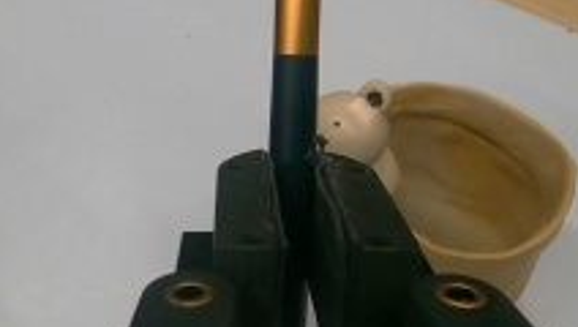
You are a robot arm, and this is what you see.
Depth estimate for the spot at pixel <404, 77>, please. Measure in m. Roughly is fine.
0.34 metres

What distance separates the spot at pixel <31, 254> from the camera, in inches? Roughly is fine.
11 inches

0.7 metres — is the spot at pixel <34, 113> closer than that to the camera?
yes

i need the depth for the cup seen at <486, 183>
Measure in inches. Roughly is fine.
9 inches

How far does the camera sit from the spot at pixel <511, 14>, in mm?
365 millimetres

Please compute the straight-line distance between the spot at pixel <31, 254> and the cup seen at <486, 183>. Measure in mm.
204 millimetres

